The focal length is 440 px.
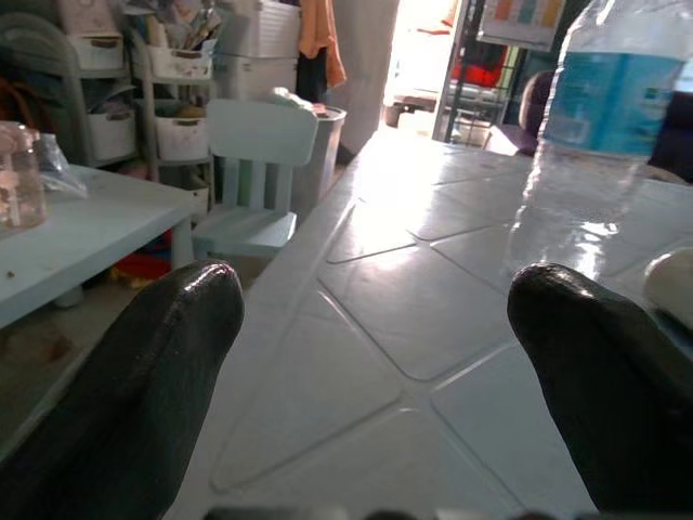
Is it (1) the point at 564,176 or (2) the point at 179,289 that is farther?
(1) the point at 564,176

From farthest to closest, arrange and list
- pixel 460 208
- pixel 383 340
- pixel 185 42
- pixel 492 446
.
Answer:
pixel 185 42
pixel 460 208
pixel 383 340
pixel 492 446

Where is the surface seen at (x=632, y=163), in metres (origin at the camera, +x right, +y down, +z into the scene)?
(0.171, -0.059, 0.268)

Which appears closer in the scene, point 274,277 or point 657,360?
point 657,360

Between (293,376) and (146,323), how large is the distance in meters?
0.13

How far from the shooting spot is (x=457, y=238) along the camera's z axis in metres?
0.37

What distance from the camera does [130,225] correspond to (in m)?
0.88

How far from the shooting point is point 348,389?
0.628 feet

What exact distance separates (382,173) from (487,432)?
0.39 m

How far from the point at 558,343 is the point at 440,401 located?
11.8cm

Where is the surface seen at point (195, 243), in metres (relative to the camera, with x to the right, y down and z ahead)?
(-0.423, -0.045, 1.187)

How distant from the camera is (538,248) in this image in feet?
0.98

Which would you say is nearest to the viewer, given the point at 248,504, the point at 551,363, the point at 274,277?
the point at 551,363

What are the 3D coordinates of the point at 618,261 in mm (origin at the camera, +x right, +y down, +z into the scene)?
(229, 2, 378)

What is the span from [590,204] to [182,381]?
280 millimetres

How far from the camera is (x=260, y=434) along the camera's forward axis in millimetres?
163

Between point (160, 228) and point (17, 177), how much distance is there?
0.848 ft

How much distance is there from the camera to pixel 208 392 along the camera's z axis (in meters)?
0.09

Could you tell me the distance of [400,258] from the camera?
0.32m

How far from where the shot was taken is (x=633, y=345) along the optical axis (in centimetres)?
6.6

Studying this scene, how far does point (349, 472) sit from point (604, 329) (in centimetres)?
11.3

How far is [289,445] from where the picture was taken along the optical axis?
0.527 ft

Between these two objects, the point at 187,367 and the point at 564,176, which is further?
the point at 564,176
